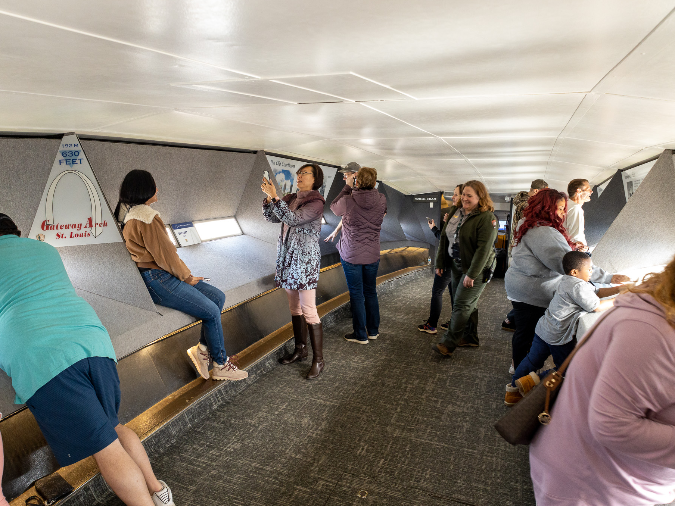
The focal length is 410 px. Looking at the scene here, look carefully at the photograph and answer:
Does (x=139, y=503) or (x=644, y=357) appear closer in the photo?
(x=644, y=357)

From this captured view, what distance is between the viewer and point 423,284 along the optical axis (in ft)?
26.0

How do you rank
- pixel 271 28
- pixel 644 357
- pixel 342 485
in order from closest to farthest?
1. pixel 644 357
2. pixel 271 28
3. pixel 342 485

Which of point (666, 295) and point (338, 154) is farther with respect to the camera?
point (338, 154)

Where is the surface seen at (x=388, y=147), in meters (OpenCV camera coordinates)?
(0.61, -1.27, 4.93)

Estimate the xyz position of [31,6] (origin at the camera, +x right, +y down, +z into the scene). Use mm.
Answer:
(-857, -691, 1114)

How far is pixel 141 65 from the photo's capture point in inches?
69.2

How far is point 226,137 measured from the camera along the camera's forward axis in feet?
13.7

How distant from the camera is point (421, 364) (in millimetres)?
4013

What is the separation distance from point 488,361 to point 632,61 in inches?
121

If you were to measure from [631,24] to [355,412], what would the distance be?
2.77 meters

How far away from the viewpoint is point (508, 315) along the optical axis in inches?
199

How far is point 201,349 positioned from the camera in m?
3.29

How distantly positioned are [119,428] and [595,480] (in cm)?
203

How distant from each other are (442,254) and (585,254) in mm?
1684

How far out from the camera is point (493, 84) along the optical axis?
85.0 inches

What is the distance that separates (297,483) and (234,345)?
1778 mm

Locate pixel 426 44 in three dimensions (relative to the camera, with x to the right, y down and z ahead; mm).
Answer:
(347, -817, 1616)

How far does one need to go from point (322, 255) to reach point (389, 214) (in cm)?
433

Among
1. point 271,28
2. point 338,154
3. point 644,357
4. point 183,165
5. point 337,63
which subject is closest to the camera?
point 644,357

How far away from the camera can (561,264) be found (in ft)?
9.89

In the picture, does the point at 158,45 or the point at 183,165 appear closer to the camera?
the point at 158,45

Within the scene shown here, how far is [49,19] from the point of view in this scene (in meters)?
1.22
